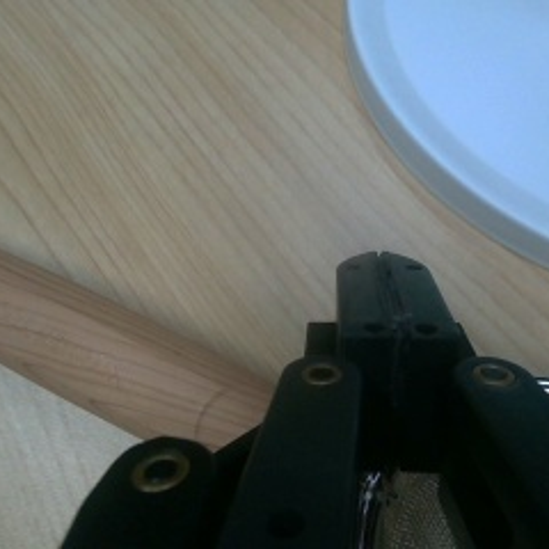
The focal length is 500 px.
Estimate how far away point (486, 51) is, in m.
0.162
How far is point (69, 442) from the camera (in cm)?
11.6
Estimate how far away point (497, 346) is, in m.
0.132
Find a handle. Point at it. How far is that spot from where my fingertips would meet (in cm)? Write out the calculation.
Where the fingertips would meet: at (367, 312), depth ~ 11.2 cm
Handle: at (85, 348), depth ~ 10.6 cm
Forward = object depth - fingertip depth = 10.6 - 11.2 = -0.6 cm
Right of the fingertips ~ -6.1 cm
Down from the fingertips ~ 0.7 cm
Straight-line distance = sqrt(forward**2 + right**2 + down**2) = sqrt((-0.6)**2 + (-6.1)**2 + 0.7**2) = 6.2 cm
